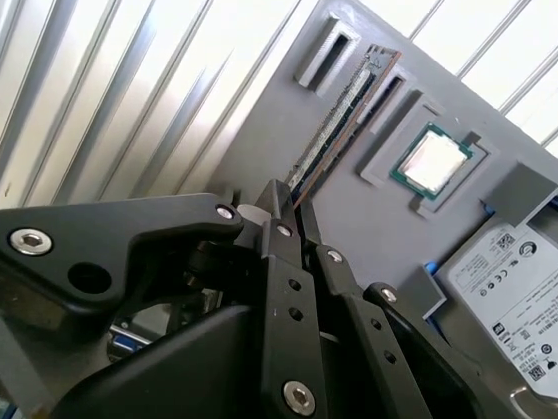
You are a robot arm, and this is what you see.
Is point 197,184 more than 40 centimeters from where the picture was taken? (yes/no)
Answer:
No
Could you tell me how far apart point 24,146 and point 442,258 really are (cm)?
Answer:
28.5
Depth to point 395,167, please. Use cm.
Answer:
24.0
What's the camera's distance to point 442,258 (cm)?
Answer:
28.4
Compute the depth of point 537,147 in camera coordinates. Use cm.
Answer:
25.1
Say the depth of point 531,159. Use cm.
Answer:
25.4
